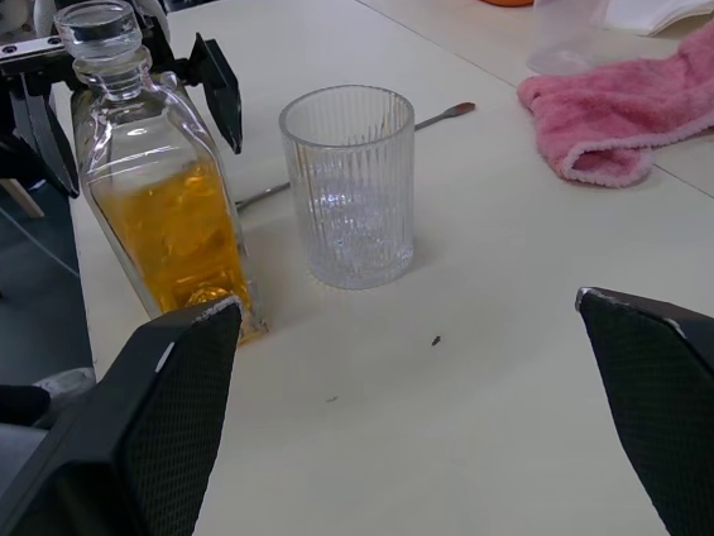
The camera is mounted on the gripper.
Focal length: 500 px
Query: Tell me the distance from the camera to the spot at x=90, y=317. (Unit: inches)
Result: 11.3 inches
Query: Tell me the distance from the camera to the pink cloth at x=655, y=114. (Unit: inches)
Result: 14.4 inches
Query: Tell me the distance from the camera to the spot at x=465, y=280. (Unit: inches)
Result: 11.4 inches
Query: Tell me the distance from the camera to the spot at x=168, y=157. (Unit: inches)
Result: 7.8 inches
